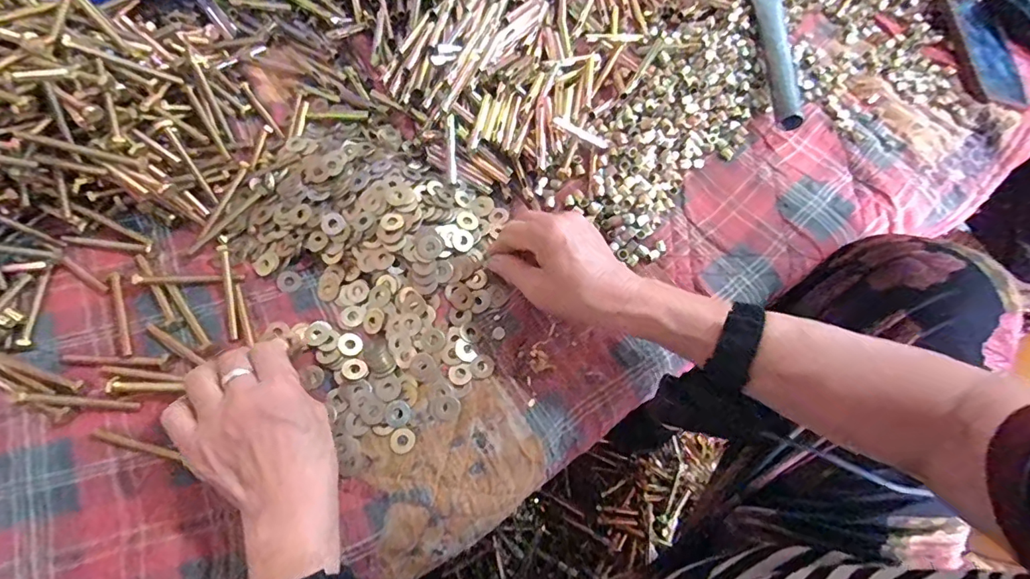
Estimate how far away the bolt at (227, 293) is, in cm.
41.1
